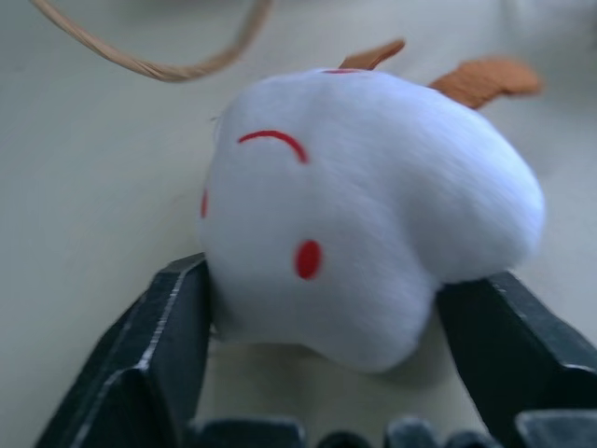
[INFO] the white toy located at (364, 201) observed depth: 7.2 cm
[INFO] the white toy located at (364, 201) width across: 7.1 cm
